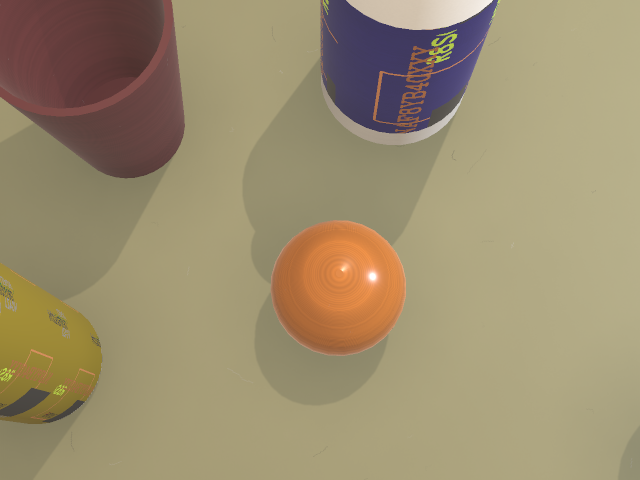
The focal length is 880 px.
Which is further into the scene, the ball at (338, 288) or the spot at (605, 193)? Answer: The spot at (605, 193)
What is the distance between the camera and the spot at (352, 220), in centimeters? Answer: 40.1 cm
What distance is the spot at (560, 183) from the camera at, in centimeters? Answer: 40.6 cm
In this image, which is closer: the spot at (161, 12) or the spot at (68, 91)? Answer: The spot at (161, 12)
what is distance between the spot at (605, 193) and the ball at (338, 288)
[centimeters] Answer: 14.7 cm
